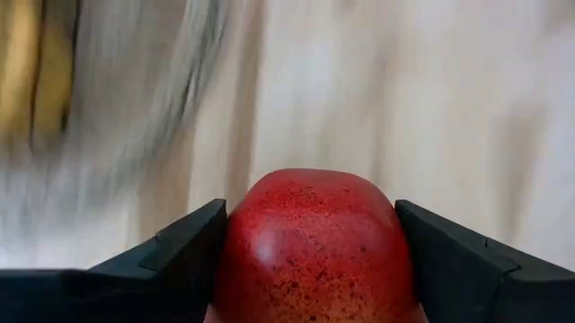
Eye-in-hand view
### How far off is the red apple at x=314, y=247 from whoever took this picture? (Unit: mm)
76 mm

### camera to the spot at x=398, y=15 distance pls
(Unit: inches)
8.5 in

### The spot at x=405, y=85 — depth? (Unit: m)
0.215 m

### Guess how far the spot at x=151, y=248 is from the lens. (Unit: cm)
6.7 cm

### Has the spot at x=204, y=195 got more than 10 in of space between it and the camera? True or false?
false

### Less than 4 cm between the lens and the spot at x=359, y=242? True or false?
false

